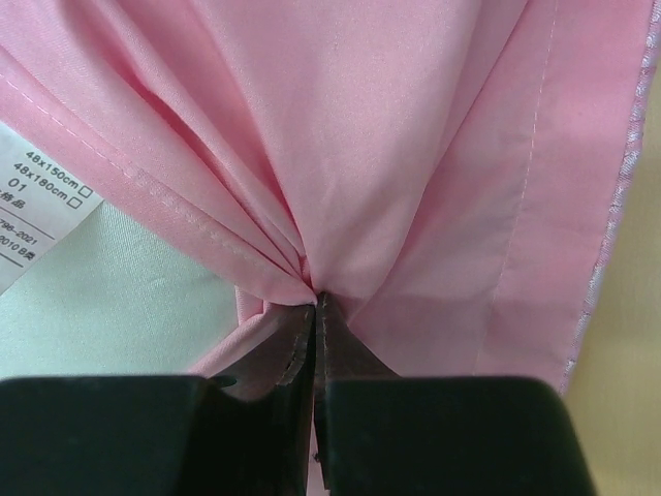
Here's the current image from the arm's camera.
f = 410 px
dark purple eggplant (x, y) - No dark purple eggplant visible
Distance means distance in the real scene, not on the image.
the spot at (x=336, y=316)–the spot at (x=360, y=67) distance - 7.7 cm
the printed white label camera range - 13.4 cm
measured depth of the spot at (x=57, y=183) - 13.2 cm
